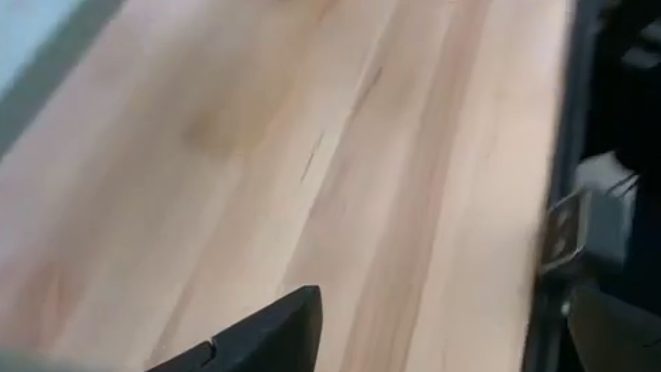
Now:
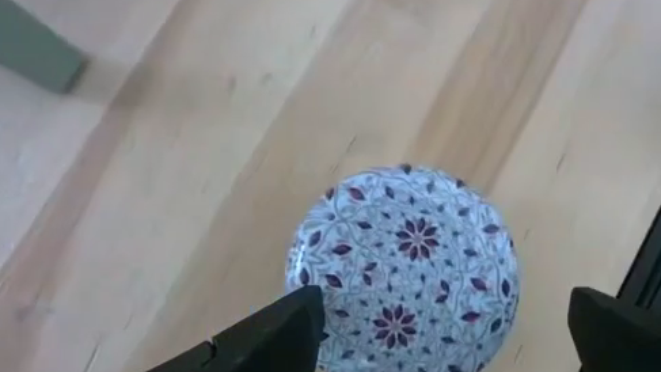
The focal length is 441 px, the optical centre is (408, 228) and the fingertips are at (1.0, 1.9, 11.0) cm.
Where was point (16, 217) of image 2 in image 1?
out of view
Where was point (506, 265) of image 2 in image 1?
out of view
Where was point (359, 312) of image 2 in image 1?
out of view
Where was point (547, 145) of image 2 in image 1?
[430, 350]
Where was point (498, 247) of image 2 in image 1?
out of view
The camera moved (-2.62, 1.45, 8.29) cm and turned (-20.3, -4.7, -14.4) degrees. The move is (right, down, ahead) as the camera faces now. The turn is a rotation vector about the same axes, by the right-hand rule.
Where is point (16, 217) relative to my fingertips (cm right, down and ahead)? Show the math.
In image 1: out of view, so can't triangulate
Depth ≈ 13.3 cm
Right of the camera ≈ -12.0 cm
Down from the camera ≈ -0.3 cm
From the fingertips = (right, down, depth) − fingertips = (-12.0, -0.3, 13.3) − (1.0, 1.9, 11.0) = (-13.0, -2.2, 2.3) cm
Would the fingertips close on that exact spot? no
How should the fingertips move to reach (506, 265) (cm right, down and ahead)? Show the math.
In image 1: out of view, so can't triangulate
Depth ≈ 12.1 cm
Right of the camera = (x − centre x) × depth ÷ focal length = (506 − 408) × 12.1 ÷ 441 = 2.7 cm
Down from the camera = (y − centre y) × depth ÷ focal length = (265 − 228) × 12.1 ÷ 441 = 1.0 cm
From the fingertips = (right, down, depth) − fingertips = (2.7, 1.0, 12.1) − (1.0, 1.9, 11.0) = (1.7, -0.9, 1.1) cm
Would the fingertips close on that exact spot? maybe
